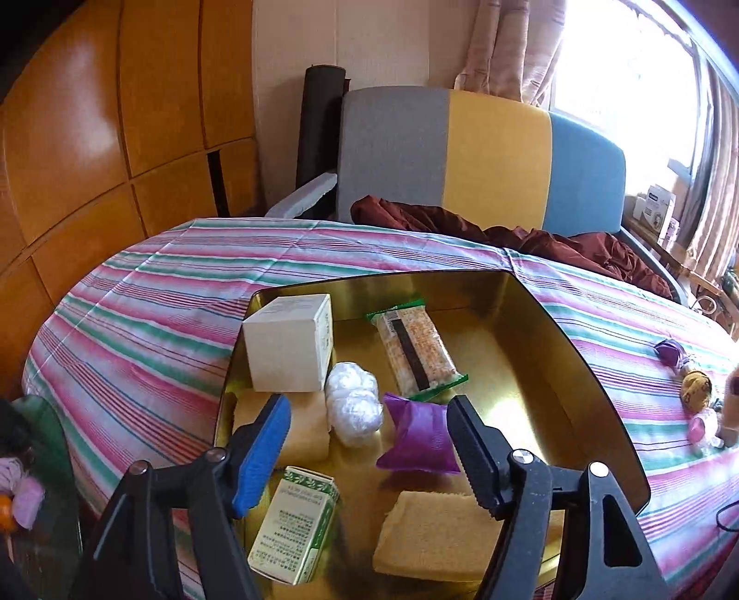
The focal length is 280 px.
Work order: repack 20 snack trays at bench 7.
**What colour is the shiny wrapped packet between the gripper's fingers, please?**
Purple

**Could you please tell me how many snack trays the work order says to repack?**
The work order says to repack 20 snack trays.

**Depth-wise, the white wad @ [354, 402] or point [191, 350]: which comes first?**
white wad @ [354, 402]

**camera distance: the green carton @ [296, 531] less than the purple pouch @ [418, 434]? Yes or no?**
Yes.

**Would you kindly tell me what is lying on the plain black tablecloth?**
The tablecloth is actually striped and multicoloured

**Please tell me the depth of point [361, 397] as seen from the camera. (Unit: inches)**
7.2

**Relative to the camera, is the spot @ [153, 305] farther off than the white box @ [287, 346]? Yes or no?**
Yes.

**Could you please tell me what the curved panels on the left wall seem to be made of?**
Wood, by the look of it

